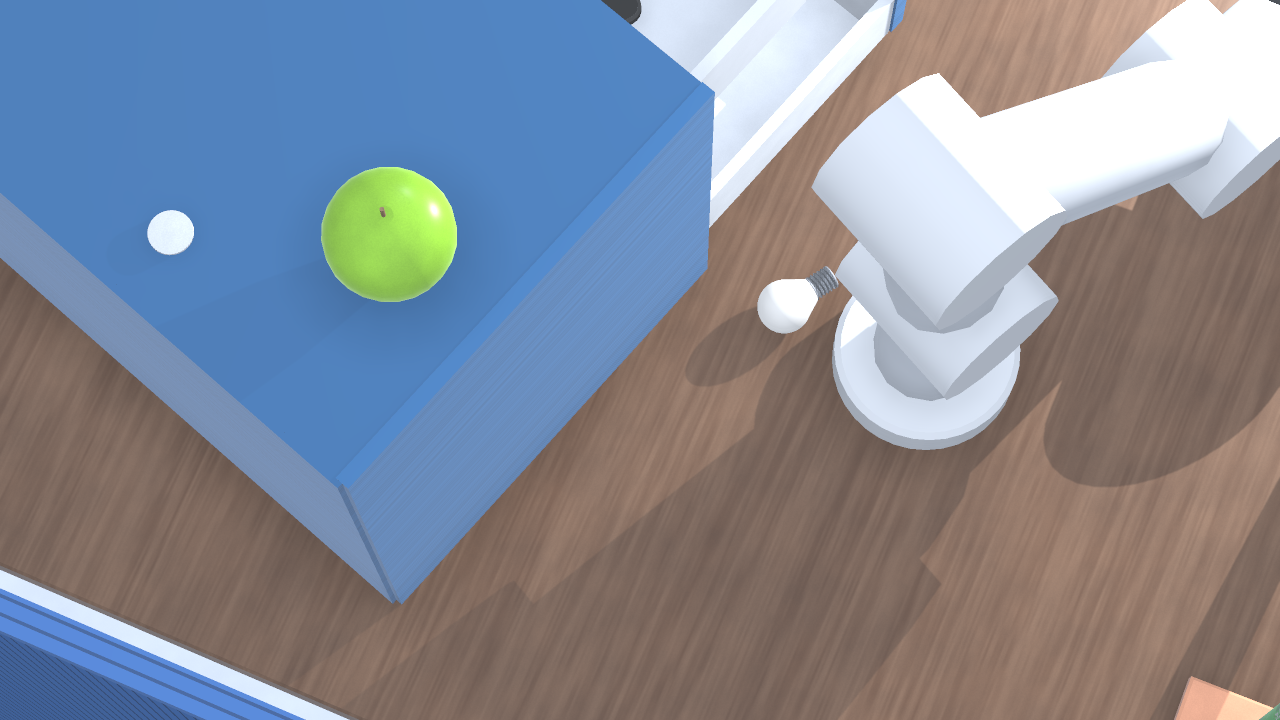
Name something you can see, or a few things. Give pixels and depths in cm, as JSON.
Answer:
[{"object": "coin", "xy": [170, 232], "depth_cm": 164.2}]

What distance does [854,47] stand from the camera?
77.35 inches

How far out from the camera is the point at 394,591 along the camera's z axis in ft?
6.200

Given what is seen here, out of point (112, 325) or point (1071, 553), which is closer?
point (112, 325)

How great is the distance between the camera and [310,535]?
1939 mm

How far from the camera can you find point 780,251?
6.523 ft

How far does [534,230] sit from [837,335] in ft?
1.162

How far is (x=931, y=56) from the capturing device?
2024mm

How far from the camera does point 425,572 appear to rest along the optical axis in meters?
1.918

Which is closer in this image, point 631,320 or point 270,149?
point 270,149

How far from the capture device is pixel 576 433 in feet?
6.417

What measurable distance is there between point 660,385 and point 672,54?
0.947 feet

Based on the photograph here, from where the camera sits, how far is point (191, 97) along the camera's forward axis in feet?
5.465

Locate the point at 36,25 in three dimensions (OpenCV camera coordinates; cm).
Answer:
(-34.1, -18.9, 167.8)

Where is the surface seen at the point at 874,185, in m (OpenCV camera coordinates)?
(0.122, -0.091, 1.544)

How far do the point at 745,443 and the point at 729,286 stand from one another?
0.355ft

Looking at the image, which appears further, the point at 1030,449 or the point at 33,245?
the point at 1030,449

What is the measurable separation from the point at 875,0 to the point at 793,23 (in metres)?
0.073
